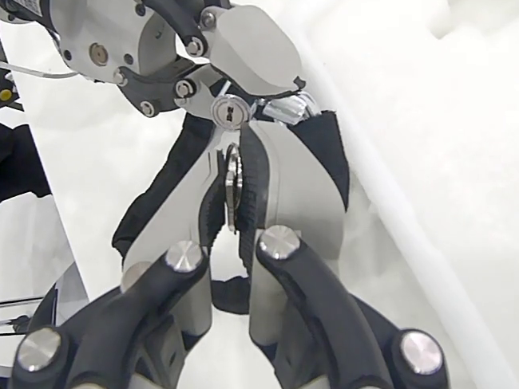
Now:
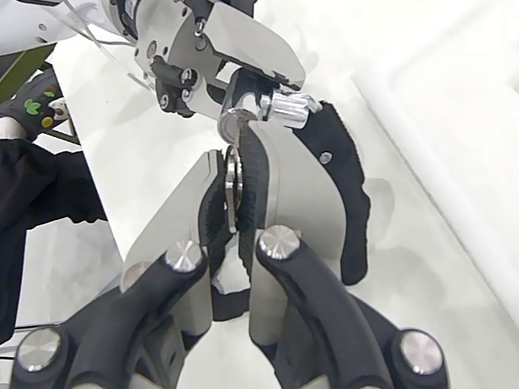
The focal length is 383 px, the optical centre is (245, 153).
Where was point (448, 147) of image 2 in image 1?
[362, 100]
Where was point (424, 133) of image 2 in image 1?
[339, 85]
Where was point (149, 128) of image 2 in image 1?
[87, 95]
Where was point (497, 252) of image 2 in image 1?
[407, 210]
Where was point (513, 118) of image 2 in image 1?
[429, 64]
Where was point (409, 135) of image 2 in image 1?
[324, 89]
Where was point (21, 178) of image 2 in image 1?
out of view
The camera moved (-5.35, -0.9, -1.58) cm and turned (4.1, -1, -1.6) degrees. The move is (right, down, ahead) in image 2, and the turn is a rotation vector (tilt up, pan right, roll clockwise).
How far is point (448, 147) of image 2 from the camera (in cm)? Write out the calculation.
In image 1: (362, 100)
Lens distortion: too large to triangulate
Estimated depth ≈ 22.6 cm
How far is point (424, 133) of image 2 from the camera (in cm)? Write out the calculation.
In image 1: (339, 85)
Lens distortion: small
With the camera's turn undone = (339, 85) rotated by (-4.1, 1, 1.6) degrees = (347, 115)
Parallax in x = 347 − 424 = -77 px
Pixels from centre = 347 − 245 = 102 px
Depth = (focal length × move right − pixels from centre × move ahead) / parallax = (383 × (-5.35) − 102 × (-1.58)) / (-77) = (-2049.05 − (-161.16)) / (-77) = -1887.89 / (-77) = 24.5 cm
